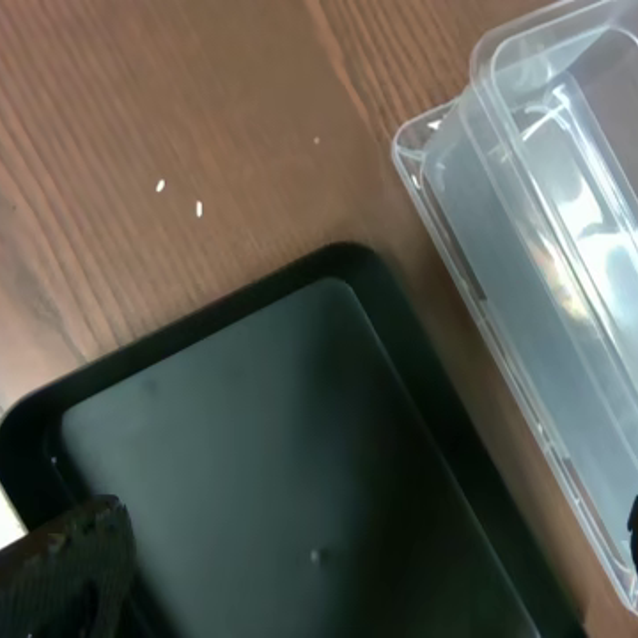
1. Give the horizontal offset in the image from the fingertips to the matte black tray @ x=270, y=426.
I need to move sideways to line up with the matte black tray @ x=270, y=426, and the move is 2.1 inches to the left.
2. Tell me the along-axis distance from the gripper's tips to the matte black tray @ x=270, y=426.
The axial distance from the jaws to the matte black tray @ x=270, y=426 is 6.6 inches.
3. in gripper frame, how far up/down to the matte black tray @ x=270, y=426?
The up/down move of the end effector in its own frame that lines it up with the matte black tray @ x=270, y=426 is 4.1 inches down.
